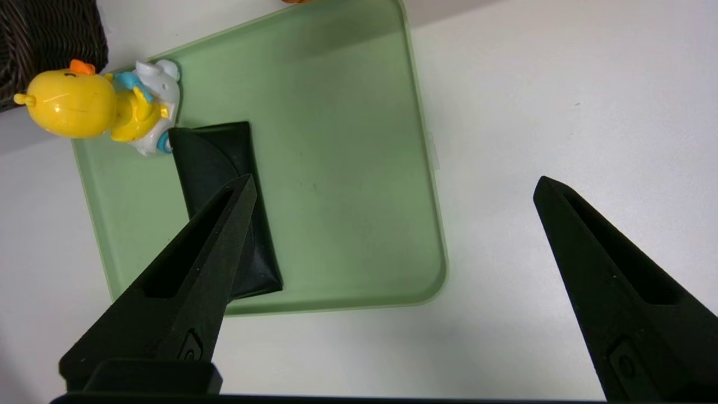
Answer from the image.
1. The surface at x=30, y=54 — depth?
roughly 11.4 in
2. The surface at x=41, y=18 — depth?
roughly 12.0 in
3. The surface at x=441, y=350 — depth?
roughly 12.6 in
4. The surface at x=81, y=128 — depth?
roughly 10.8 in
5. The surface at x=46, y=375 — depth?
roughly 19.0 in
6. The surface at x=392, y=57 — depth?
roughly 11.7 in
